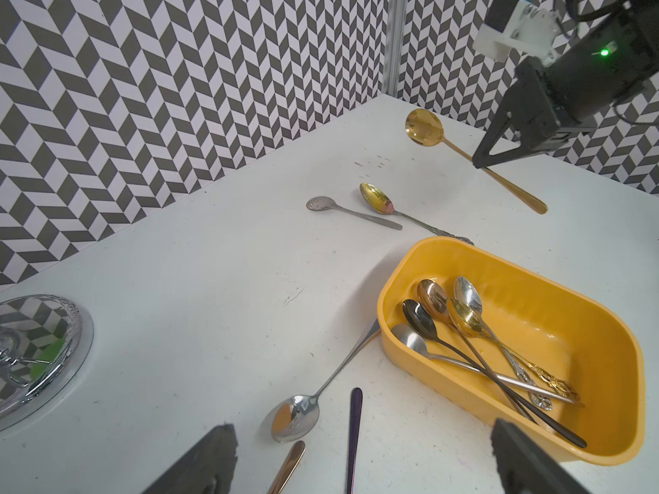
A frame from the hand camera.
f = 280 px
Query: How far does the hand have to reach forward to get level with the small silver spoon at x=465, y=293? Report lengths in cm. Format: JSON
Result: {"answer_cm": 24.2}
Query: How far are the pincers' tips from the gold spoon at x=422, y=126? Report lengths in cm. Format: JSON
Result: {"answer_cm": 35.6}
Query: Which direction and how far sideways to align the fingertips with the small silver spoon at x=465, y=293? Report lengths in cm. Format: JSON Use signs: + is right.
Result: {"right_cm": 14.2}
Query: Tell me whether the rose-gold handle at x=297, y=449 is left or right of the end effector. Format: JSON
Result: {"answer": "left"}
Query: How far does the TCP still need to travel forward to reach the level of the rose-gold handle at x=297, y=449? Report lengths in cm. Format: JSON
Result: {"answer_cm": 11.0}
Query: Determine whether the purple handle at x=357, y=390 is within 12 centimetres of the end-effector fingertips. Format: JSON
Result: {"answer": false}
